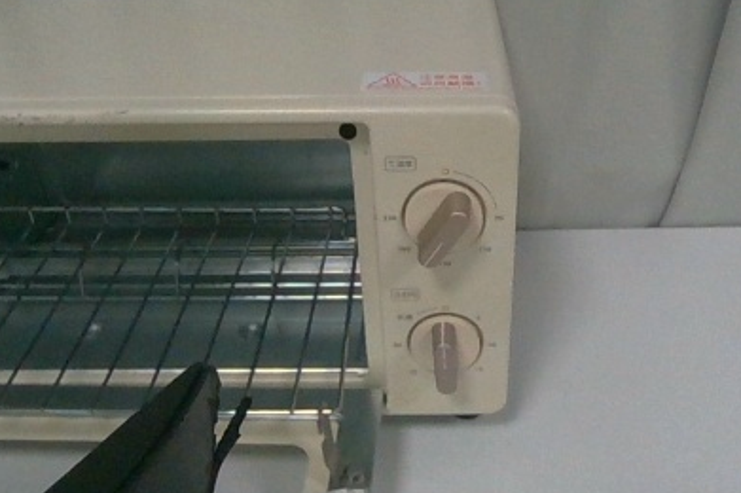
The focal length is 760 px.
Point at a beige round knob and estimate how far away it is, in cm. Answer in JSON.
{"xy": [442, 213], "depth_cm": 32.7}
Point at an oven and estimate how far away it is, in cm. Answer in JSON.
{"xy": [97, 190], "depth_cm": 52.5}
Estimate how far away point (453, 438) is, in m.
0.42
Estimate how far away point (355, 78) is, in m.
0.34
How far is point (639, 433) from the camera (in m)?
0.43
